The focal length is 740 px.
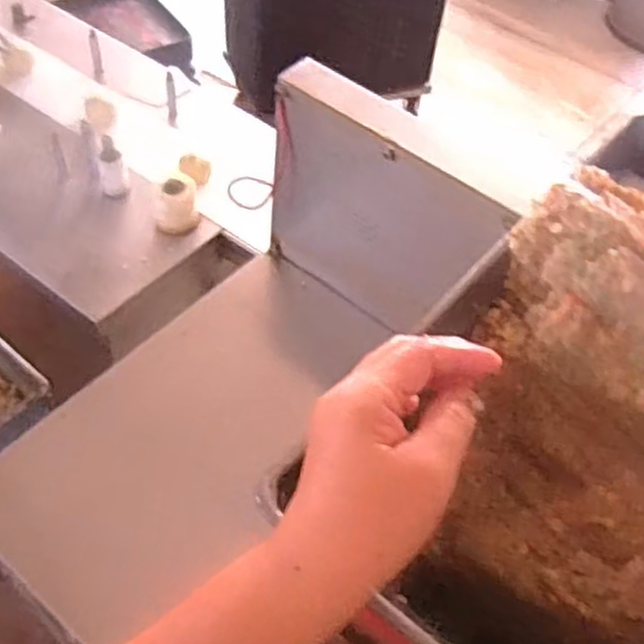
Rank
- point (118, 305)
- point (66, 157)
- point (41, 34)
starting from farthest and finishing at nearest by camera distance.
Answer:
point (41, 34) → point (66, 157) → point (118, 305)

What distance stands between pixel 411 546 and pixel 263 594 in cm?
6.4

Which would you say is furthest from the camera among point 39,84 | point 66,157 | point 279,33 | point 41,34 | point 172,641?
point 279,33

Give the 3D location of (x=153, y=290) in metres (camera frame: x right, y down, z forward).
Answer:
(-0.279, -0.052, 1.223)

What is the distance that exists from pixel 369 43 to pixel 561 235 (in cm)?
209.1

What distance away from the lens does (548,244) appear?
0.477 metres

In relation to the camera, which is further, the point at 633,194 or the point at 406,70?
the point at 406,70

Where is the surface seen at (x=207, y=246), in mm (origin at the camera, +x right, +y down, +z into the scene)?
(-199, -131, 1279)

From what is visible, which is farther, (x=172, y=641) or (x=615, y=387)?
(x=615, y=387)

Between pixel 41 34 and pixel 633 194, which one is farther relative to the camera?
pixel 41 34

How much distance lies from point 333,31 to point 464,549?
212.8 cm

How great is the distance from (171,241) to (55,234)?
303 millimetres

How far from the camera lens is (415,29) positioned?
240.0 cm

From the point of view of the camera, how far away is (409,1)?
2.325 meters

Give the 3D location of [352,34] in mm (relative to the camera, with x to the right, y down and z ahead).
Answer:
(97, -908, 2331)

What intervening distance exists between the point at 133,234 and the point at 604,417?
931 mm

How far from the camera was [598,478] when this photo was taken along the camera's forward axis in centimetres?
47.8

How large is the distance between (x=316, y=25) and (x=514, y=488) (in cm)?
207.5

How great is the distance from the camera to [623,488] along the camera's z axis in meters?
0.462

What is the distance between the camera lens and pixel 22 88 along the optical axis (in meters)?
1.531

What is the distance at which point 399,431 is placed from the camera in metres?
0.311

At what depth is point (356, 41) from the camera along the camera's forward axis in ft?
7.712

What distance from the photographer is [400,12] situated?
2337 mm
